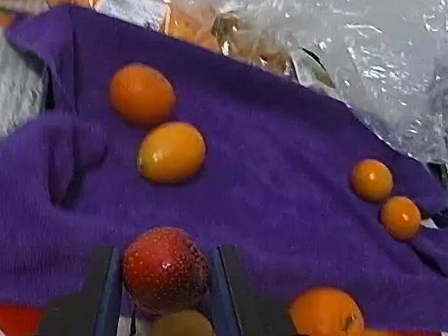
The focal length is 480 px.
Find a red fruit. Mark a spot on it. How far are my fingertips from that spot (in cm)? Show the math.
Where the fingertips would meet: pixel (163, 261), depth: about 13.1 cm
Red fruit: pixel (164, 269), depth: about 11.2 cm
Ahead = object depth - fingertip depth = 11.2 - 13.1 = -1.9 cm
Right of the fingertips: about 0.0 cm
Down from the fingertips: about -0.3 cm
Distance = sqrt(ahead^2 + right^2 + down^2) = sqrt((-1.9)^2 + 0.0^2 + (-0.3)^2) = 1.9 cm
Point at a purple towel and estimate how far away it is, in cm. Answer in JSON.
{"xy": [27, 248], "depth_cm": 17.1}
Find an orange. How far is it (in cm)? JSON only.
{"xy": [324, 314], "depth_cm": 19.2}
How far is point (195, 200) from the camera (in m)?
0.267
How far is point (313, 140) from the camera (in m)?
0.400
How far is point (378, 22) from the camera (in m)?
0.435
